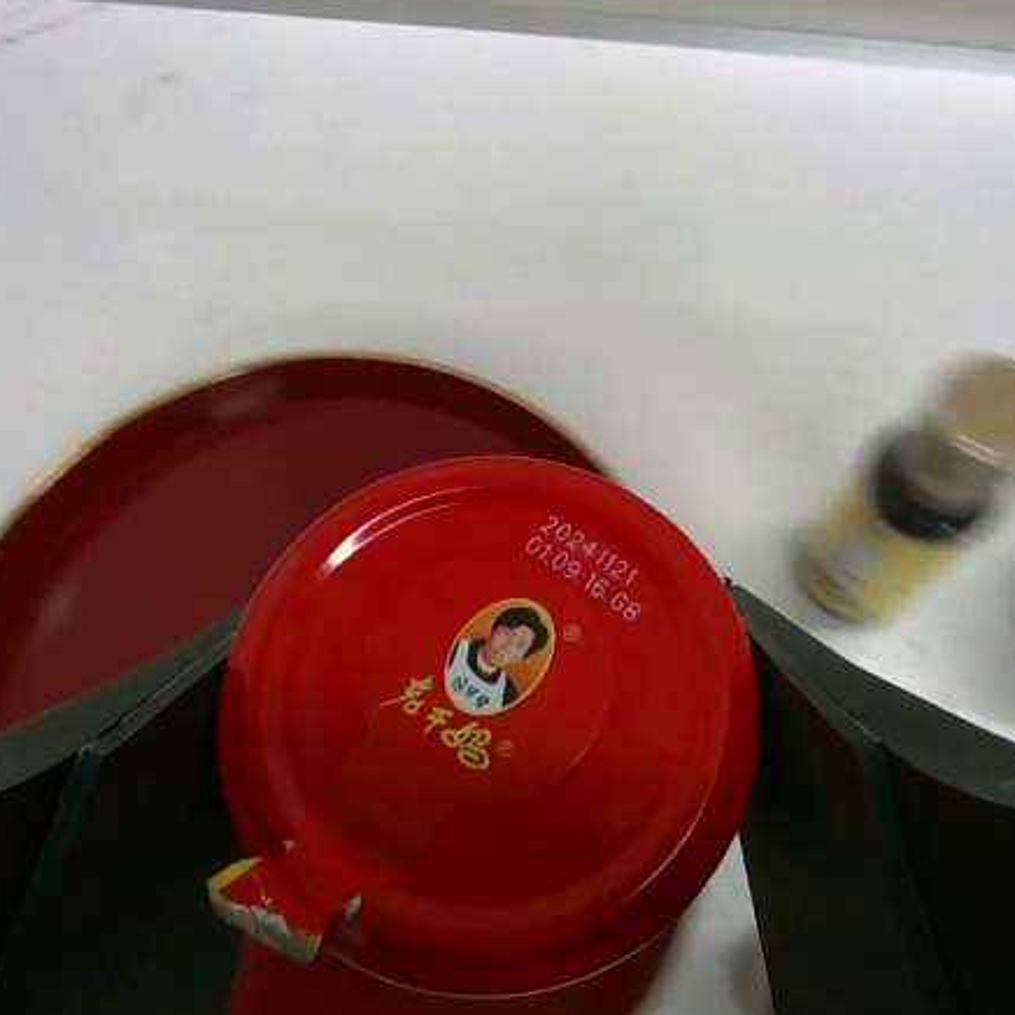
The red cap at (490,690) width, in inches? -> 2.5 in
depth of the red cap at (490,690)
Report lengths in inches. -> 4.2 in
